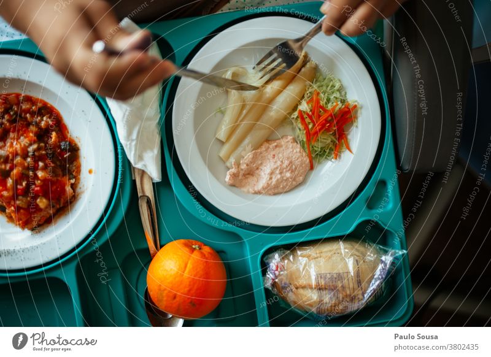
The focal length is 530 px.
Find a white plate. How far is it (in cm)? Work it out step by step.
Pixel: (205, 125)
Endpoints: (193, 61), (355, 189)
Apparent size = sqrt((355 - 193)^2 + (189 - 61)^2) = 206 px
True size ≈ 22.6 cm
Depth = focal length * true size / apparent size = 530 * 22.6 / 206 = 58.1 cm
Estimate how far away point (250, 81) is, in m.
0.585
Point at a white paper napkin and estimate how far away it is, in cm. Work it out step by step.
Pixel: (140, 122)
Endpoints: (129, 19), (153, 181)
Apparent size = sqrt((153 - 129)^2 + (181 - 19)^2) = 164 px
True size ≈ 17.6 cm
Depth = focal length * true size / apparent size = 530 * 17.6 / 164 = 56.9 cm
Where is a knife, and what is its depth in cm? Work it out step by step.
Pixel: (179, 70)
Endpoints: (93, 43), (258, 89)
Apparent size = sqrt((258 - 93)^2 + (89 - 43)^2) = 171 px
True size ≈ 18.5 cm
Depth = focal length * true size / apparent size = 530 * 18.5 / 171 = 57.3 cm
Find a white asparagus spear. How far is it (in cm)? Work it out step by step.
Pixel: (258, 109)
Endpoints: (220, 156), (303, 55)
Apparent size = sqrt((303 - 220)^2 + (156 - 55)^2) = 131 px
True size ≈ 14.4 cm
Depth = focal length * true size / apparent size = 530 * 14.4 / 131 = 58.3 cm
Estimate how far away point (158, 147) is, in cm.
57.3
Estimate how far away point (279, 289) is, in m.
0.570
